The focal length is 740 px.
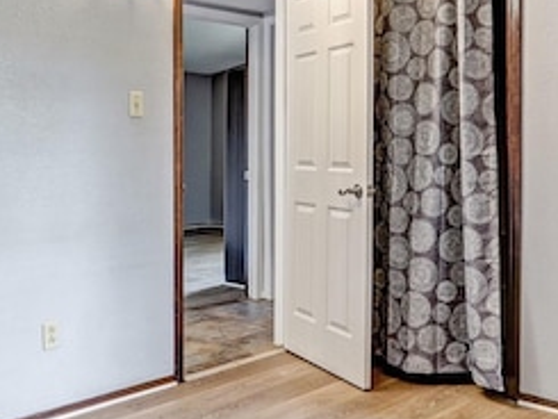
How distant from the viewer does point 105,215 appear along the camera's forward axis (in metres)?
3.18

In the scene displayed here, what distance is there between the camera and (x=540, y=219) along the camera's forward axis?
3.30 metres

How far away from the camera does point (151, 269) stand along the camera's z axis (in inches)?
133

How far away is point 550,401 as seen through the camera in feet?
10.9

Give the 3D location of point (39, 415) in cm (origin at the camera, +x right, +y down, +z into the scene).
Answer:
(-96, 82, 301)

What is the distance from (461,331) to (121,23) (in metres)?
2.10

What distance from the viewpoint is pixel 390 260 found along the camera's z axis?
3.70 m

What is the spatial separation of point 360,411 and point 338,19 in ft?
5.89

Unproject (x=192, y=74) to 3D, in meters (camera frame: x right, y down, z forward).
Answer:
(-1.25, -1.96, 10.51)

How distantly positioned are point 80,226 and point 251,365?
1.24 metres

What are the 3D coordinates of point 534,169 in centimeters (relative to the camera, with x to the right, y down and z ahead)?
(111, -18, 330)

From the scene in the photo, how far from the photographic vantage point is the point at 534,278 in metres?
3.34

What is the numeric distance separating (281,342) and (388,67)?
1.61 meters

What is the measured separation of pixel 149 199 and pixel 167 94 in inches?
19.2

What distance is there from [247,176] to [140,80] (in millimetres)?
2361

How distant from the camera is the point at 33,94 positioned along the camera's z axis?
2.89 metres

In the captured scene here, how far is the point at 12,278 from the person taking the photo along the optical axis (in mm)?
2886

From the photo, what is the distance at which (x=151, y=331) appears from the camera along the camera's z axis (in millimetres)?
3393
